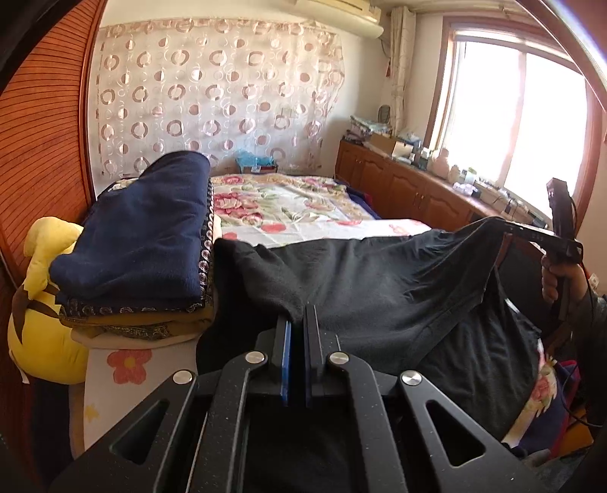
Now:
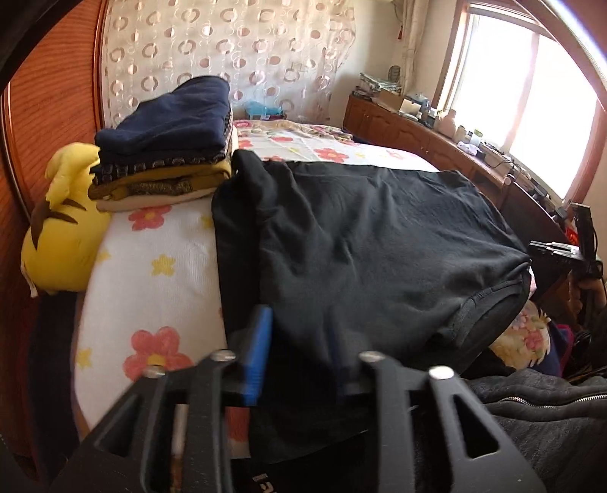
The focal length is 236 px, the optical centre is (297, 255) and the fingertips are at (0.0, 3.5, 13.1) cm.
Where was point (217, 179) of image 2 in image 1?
[199, 327]
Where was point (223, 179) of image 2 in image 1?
[206, 326]
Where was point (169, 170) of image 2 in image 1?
[141, 316]
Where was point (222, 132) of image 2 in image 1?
[197, 262]
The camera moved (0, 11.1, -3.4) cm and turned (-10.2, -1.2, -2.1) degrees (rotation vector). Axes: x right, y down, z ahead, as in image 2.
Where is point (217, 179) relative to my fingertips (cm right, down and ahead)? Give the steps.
Match in image 1: (199, 327)
Lens distortion: too large to triangulate
Depth: about 24.1 cm
Right of the camera: about -8.9 cm
Down from the camera: about -8.3 cm
From the fingertips = (right, down, depth) - fingertips = (-8.9, -8.3, 24.1) - (0.0, 3.5, 13.1) = (-8.9, -11.8, 11.0) cm
Would the fingertips close on that exact spot? no
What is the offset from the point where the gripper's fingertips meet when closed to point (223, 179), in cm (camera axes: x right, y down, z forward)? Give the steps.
Match in image 1: (206, 326)
Lens distortion: too large to triangulate
Depth: about 24.3 cm
Right of the camera: about -8.2 cm
Down from the camera: about -8.4 cm
From the fingertips = (right, down, depth) - fingertips = (-8.2, -8.4, 24.3) - (0.0, 3.5, 13.1) = (-8.2, -11.9, 11.2) cm
Would the fingertips close on that exact spot? no
